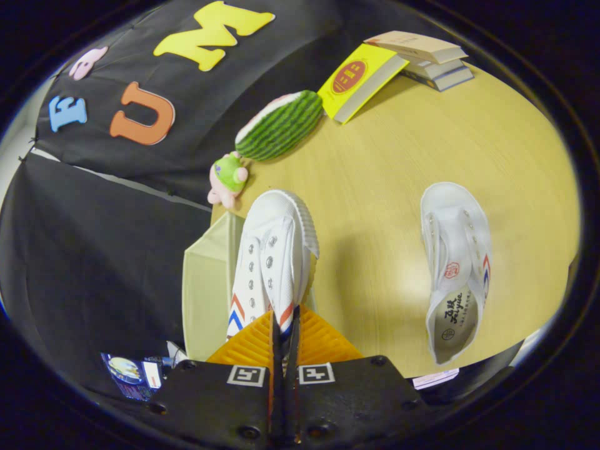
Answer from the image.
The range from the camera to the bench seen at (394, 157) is 12 inches.
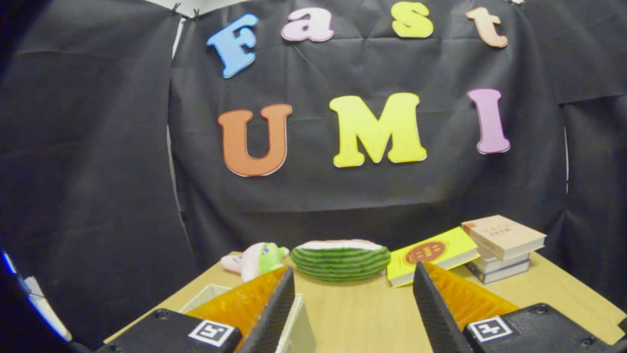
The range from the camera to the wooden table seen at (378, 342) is 9 inches.
